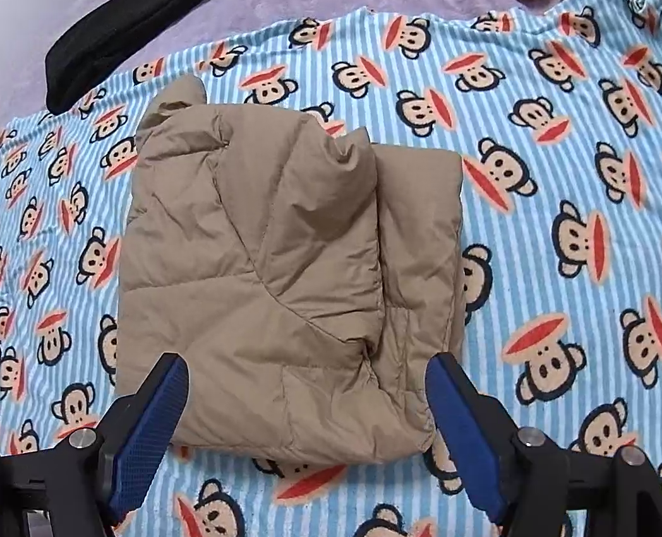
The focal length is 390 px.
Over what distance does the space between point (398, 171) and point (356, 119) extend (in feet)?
0.617

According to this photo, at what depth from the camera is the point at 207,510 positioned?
28.5cm

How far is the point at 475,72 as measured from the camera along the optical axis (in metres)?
0.440

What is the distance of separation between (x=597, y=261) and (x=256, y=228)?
32.5cm

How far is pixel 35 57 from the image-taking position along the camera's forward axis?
0.735 meters

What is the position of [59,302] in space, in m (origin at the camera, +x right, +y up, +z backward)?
(-0.363, -0.049, -0.423)

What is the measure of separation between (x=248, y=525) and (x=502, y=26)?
68.3 cm

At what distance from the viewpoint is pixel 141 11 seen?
1.913 feet

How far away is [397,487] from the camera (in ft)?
0.913

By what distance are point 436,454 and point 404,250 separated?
172 millimetres

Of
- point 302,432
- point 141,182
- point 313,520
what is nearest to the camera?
point 302,432

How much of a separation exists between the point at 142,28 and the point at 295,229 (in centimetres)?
65.5

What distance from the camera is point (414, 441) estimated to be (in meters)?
0.225

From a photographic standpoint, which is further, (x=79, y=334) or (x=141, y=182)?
(x=79, y=334)

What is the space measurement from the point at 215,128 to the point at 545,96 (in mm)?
401

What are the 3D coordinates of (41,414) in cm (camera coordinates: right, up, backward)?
(-35.5, -18.7, -35.4)

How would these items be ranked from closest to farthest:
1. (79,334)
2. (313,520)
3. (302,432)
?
(302,432)
(313,520)
(79,334)

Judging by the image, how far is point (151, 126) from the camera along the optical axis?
35.8 cm

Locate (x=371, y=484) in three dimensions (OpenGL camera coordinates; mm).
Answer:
(36, -178, -281)

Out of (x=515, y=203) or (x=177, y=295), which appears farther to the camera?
(x=515, y=203)

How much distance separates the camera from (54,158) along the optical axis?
52.6 centimetres

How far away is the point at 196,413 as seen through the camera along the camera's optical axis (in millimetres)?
241

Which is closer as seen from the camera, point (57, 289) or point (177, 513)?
point (177, 513)
